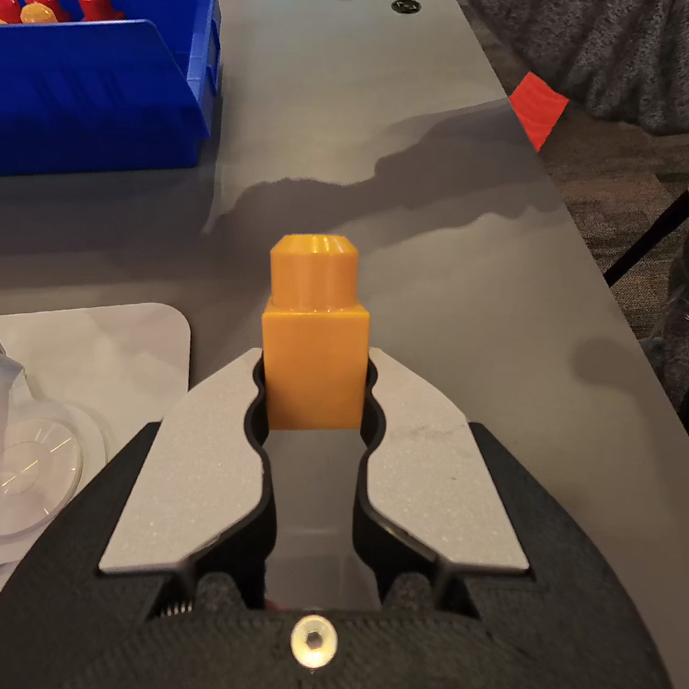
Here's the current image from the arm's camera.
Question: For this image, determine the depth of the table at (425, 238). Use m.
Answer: About 0.302 m from the camera.

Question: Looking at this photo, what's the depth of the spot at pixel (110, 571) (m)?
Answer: The spot at pixel (110, 571) sits about 0.055 m away.

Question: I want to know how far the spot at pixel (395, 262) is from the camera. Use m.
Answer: Somewhere near 0.287 m.

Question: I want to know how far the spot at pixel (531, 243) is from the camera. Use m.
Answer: 0.305 m or so.

